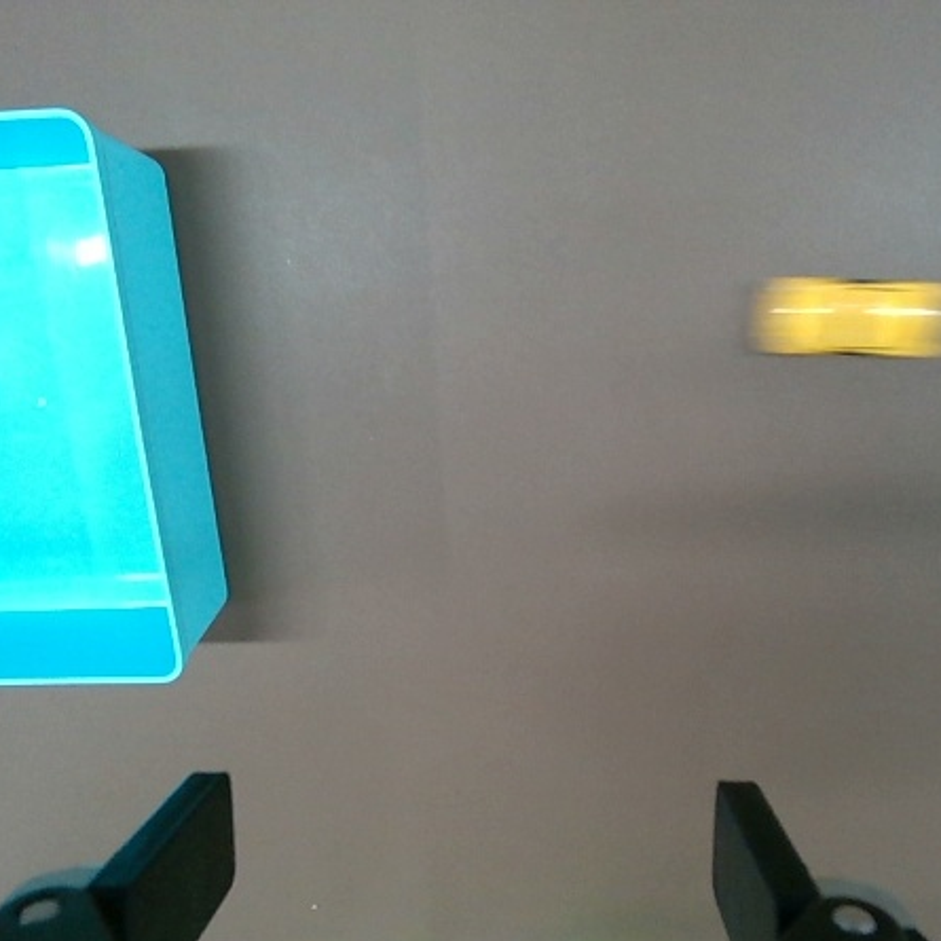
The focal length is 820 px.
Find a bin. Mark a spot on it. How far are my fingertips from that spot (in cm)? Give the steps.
Where the fingertips would meet: pixel (475, 826), depth ≈ 16.4 cm
Bin: pixel (142, 423), depth ≈ 46.6 cm
Forward = object depth − fingertip depth = 46.6 − 16.4 = 30.2 cm
Right of the fingertips ≈ -20.9 cm
Down from the fingertips ≈ -11.5 cm
Distance = √(forward² + right² + down²) = √(30.2² + (-20.9)² + (-11.5)²) = 38.5 cm
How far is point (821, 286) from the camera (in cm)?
51.1
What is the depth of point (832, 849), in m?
0.633
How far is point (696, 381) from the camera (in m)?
0.536
